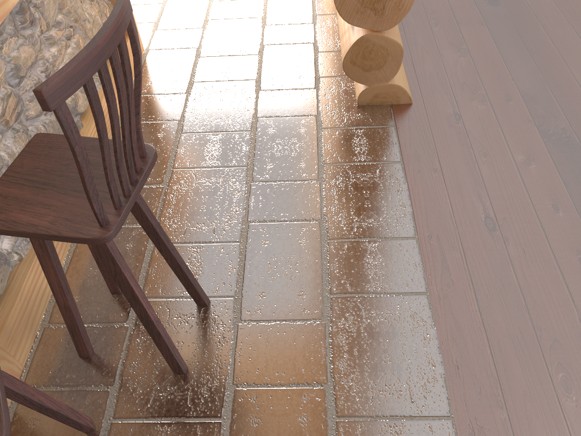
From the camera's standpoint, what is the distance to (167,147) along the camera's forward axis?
9.34ft

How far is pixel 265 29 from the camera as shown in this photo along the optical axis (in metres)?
3.66

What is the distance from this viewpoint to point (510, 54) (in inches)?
129

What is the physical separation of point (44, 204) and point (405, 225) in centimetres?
158

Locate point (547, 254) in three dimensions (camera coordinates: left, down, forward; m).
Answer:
(-1.14, 0.16, 2.23)

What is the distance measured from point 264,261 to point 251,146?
0.81 m

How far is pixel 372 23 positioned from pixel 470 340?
5.43 ft

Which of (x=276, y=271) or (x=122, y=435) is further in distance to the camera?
(x=276, y=271)

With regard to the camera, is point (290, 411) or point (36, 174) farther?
point (290, 411)

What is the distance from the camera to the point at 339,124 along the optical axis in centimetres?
291

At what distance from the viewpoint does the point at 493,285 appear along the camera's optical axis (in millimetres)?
2137

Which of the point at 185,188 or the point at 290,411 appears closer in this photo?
the point at 290,411

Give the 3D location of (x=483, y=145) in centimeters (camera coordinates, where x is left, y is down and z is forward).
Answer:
(-104, -39, 272)

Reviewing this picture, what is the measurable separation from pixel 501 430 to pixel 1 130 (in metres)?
2.20

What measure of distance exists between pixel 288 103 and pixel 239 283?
4.30 ft

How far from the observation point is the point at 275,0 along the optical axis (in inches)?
156

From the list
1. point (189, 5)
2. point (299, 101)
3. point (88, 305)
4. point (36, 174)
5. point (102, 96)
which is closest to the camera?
point (36, 174)

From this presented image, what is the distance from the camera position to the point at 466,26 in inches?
140

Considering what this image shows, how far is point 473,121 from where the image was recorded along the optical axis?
9.38 ft

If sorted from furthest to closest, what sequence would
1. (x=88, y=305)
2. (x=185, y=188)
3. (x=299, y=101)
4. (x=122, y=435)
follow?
(x=299, y=101) → (x=185, y=188) → (x=88, y=305) → (x=122, y=435)

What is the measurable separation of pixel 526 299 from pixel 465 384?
483 millimetres

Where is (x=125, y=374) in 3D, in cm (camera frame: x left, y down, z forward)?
(64, 61, 196)

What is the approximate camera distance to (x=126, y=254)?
2.35 m
